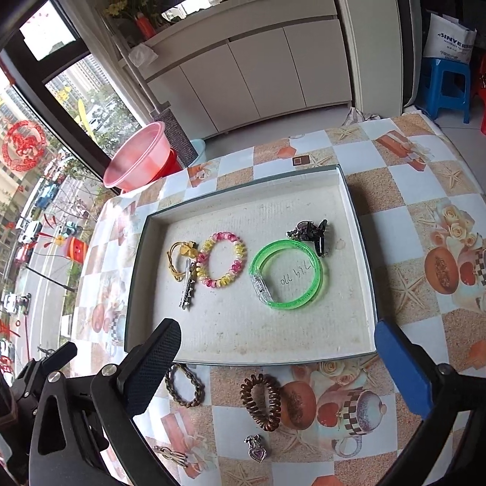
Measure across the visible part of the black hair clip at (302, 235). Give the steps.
Physical span ~ 4.1 cm
Endpoints: (287, 234), (324, 238)
Span in pixels = sqrt((324 - 287)**2 + (238 - 234)**2) = 37 px
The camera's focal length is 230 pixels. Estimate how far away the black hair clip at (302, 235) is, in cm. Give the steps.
Depth = focal length * physical span / span in pixels = 230 * 4.1 / 37 = 25.5 cm
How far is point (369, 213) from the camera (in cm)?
25.5
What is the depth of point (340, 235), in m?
0.251
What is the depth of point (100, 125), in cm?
252.4
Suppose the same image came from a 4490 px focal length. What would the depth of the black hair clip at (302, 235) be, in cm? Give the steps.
Depth = focal length * physical span / span in pixels = 4490 * 4.1 / 37 = 497.5 cm
